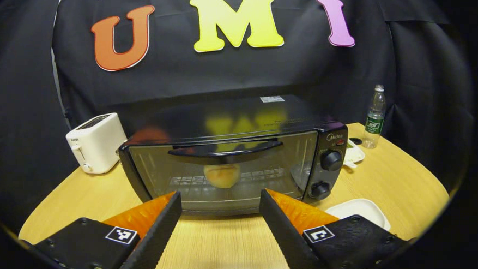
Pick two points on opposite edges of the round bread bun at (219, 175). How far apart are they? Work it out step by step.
Real size: about 4.6 cm
Edges: (205, 176), (239, 175)
Apparent size = sqrt((239 - 205)^2 + (176 - 175)^2) = 34 px
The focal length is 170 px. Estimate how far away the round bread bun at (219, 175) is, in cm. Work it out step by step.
Depth = focal length * real size / apparent size = 170 * 4.6 / 34 = 23.0 cm
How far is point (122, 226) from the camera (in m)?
0.07
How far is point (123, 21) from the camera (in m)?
0.52
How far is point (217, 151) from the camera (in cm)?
19.1
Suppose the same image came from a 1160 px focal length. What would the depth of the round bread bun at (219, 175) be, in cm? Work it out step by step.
Depth = focal length * real size / apparent size = 1160 * 4.6 / 34 = 156.9 cm
